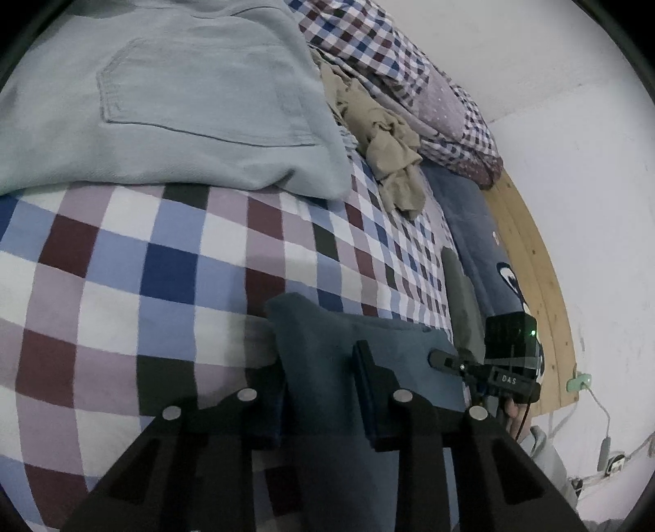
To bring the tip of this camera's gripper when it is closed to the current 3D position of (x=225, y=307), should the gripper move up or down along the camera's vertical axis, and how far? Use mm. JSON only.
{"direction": "up", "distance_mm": 25}

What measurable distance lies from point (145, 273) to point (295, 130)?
0.488 feet

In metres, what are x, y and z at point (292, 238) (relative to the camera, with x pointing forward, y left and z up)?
(0.155, 0.019, 0.029)

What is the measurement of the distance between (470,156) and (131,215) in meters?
1.053

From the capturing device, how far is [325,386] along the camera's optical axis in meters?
0.092

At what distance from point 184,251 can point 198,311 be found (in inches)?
1.12

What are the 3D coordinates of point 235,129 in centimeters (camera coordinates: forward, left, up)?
(13.9, 5.8, 10.4)

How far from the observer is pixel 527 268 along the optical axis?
0.830 meters

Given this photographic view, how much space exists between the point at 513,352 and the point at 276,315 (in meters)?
0.300

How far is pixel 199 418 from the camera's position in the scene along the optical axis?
6.5cm

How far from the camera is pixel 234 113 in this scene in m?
0.141

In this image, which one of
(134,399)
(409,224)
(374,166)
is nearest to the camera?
(134,399)

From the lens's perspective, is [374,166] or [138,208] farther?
[374,166]

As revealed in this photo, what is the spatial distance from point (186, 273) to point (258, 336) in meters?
0.044

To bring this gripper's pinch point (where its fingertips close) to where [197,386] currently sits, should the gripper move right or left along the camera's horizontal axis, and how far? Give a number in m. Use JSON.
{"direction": "left", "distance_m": 0.048}

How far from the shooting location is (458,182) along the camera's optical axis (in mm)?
866

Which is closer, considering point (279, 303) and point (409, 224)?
point (279, 303)

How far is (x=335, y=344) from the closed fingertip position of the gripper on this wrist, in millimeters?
24

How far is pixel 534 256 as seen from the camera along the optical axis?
81.1 cm

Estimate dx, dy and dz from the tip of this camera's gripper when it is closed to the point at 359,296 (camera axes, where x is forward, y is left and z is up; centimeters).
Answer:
(6.2, -2.8, 2.6)

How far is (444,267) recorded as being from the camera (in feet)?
1.598

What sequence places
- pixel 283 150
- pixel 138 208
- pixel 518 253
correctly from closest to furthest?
pixel 138 208 < pixel 283 150 < pixel 518 253

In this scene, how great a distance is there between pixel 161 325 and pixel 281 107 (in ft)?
0.586

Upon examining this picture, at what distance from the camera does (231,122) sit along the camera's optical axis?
138 millimetres

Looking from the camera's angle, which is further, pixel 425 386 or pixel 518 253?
pixel 518 253

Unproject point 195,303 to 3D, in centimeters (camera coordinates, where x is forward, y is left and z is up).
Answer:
(9.7, 5.4, -0.8)

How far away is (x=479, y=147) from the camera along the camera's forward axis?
0.716 metres
